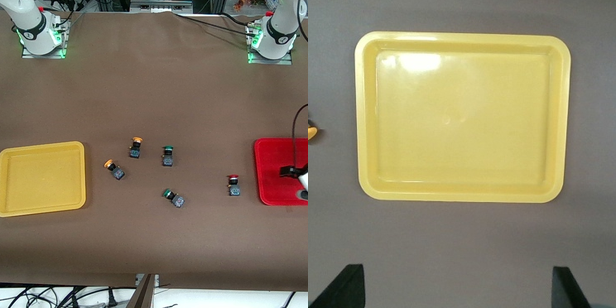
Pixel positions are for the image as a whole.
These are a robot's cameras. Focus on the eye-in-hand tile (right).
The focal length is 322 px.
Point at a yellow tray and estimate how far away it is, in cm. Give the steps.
Position in the image: (464, 114)
Edge pixels: (356, 114), (567, 119)
Size in pixels = sqrt((567 - 356)^2 + (119 - 114)^2) = 211 px
True size ≈ 33.5 cm
Distance from the camera = focal length * true size / size in pixels = 322 * 33.5 / 211 = 51.1 cm
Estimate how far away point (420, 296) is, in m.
0.580
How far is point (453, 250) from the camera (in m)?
0.567
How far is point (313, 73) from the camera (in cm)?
52.1
